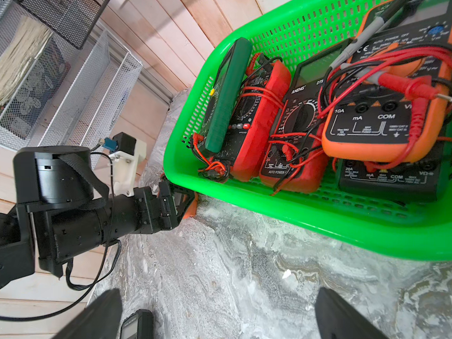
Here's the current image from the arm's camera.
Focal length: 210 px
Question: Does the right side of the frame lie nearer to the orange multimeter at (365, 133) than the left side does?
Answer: yes

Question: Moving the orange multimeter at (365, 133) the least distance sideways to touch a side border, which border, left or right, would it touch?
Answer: right

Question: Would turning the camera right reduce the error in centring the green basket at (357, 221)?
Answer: yes

